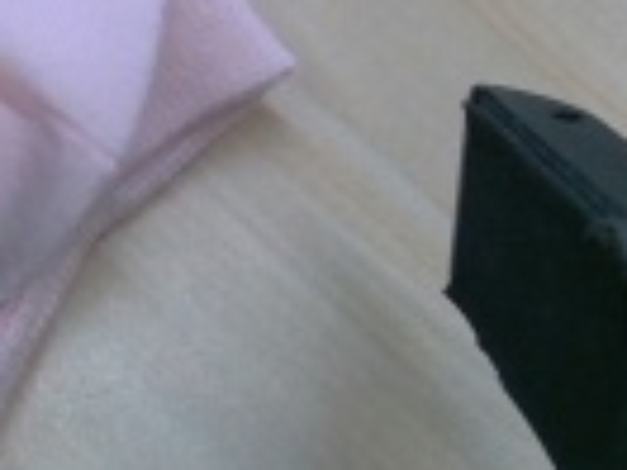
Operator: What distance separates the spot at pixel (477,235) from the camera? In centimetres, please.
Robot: 10 centimetres
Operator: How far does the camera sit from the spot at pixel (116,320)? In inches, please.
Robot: 5 inches
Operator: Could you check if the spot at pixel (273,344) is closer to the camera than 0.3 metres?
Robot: yes
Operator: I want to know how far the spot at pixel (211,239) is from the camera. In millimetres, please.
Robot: 128 millimetres
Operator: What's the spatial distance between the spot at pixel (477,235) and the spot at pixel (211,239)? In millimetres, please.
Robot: 42 millimetres
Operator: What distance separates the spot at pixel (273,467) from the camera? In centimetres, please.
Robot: 12 centimetres
